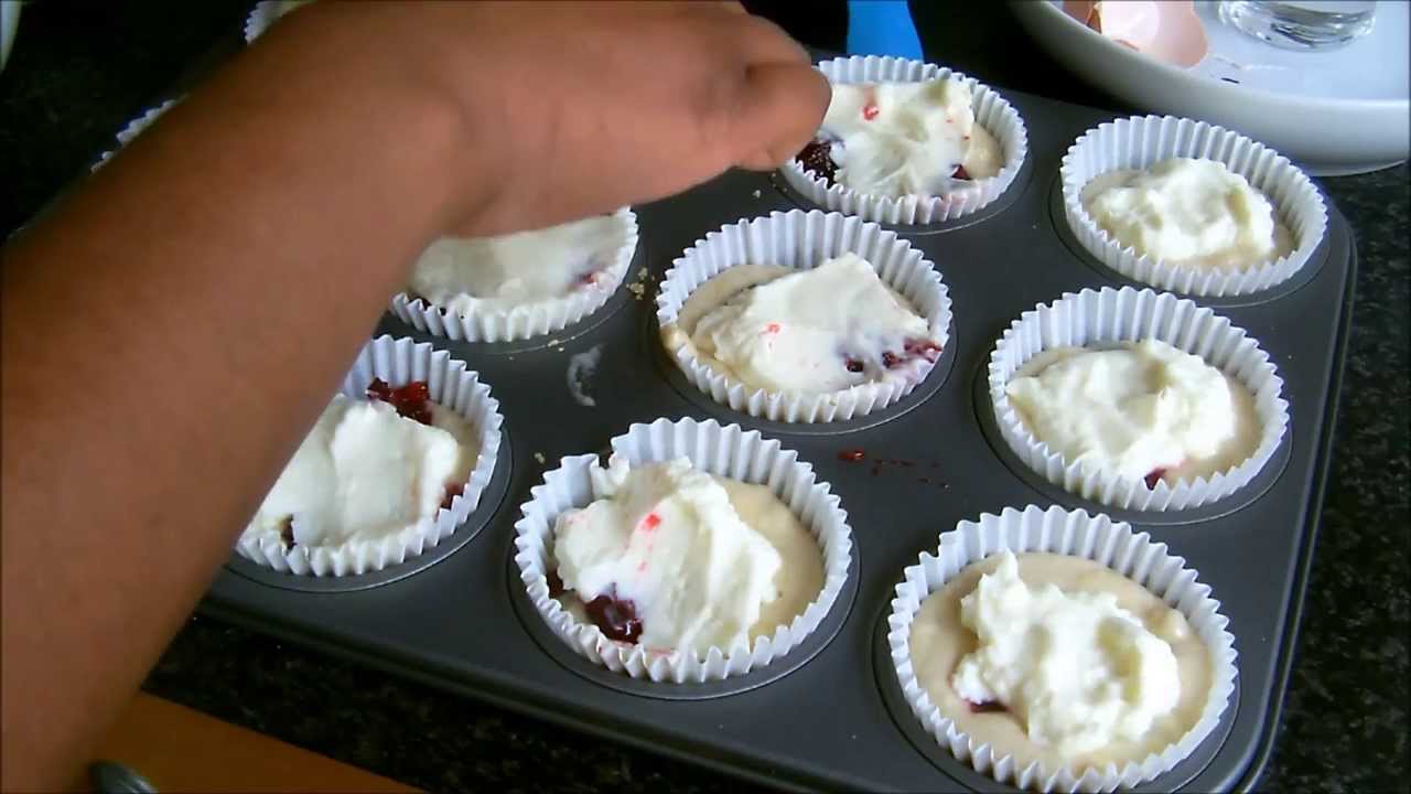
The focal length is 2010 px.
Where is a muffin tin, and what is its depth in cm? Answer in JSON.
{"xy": [878, 491], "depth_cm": 43.4}
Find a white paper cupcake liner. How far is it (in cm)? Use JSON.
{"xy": [1074, 544], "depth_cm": 42.8}
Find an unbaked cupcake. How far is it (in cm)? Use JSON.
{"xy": [1059, 650], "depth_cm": 40.2}
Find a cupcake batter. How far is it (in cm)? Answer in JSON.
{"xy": [1052, 664], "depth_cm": 39.8}
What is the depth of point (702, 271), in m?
0.489
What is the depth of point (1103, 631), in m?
0.405
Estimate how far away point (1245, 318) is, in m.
0.475
